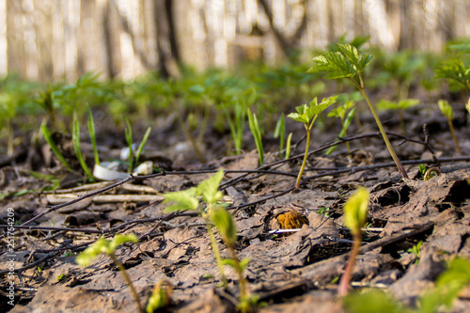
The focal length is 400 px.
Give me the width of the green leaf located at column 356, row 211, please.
13 millimeters
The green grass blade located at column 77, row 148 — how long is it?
71 millimeters
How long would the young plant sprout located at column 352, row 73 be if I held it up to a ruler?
112 millimeters
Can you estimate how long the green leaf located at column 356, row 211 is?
24 millimeters
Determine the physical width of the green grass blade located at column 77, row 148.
7 millimeters
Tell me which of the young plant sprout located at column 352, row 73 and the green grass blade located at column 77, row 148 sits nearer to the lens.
The young plant sprout
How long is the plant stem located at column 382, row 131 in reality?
97 millimeters
